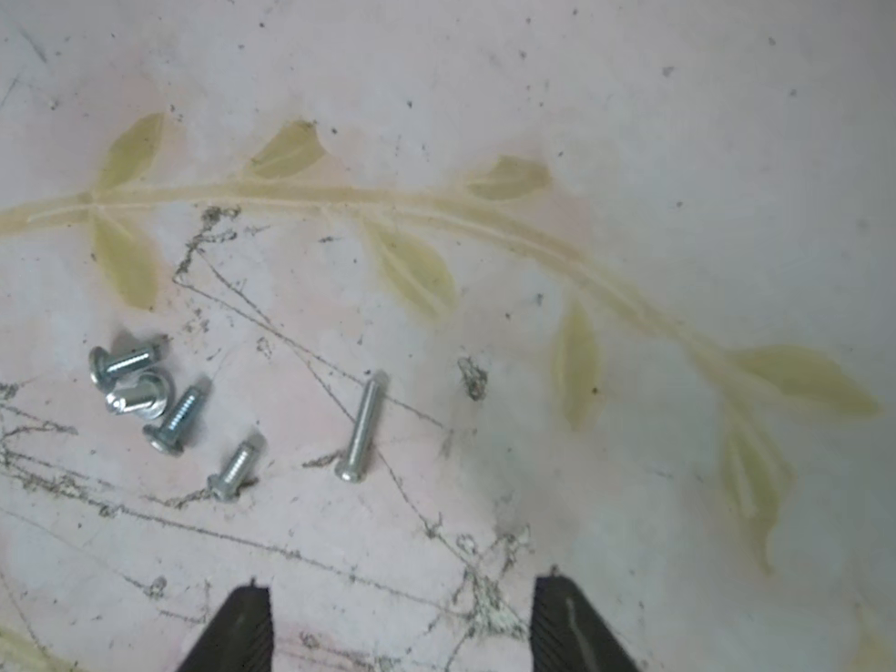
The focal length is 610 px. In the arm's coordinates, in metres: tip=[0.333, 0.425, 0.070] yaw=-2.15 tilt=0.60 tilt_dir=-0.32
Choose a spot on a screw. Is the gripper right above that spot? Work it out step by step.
Screw: pixel (352, 466)
Spot straight below the gripper: (435, 522)
Error right in the image ≈ -0.019 m
Error up in the image ≈ 0.011 m
Image right, in the arm's axes = (cos(yaw), sin(yaw)) = (cos(-2.15), sin(-2.15)) = (-0.547, -0.837)
Image up, in the arm's axes = (-sin(yaw), cos(yaw)) = (0.837, -0.547)
Move = error right × image right + error up × image up = -0.019 × (-0.547, -0.837) + 0.011 × (0.837, -0.547) = (0.020, 0.010) m
Target = tip + move = (0.333, 0.425) + (0.020, 0.010) = (0.353, 0.435) m
Distance to move = √(0.020² + 0.010²) = 0.022 m
Lined up (within 0.02 m)? 0.022 ≥ 0.02, so no
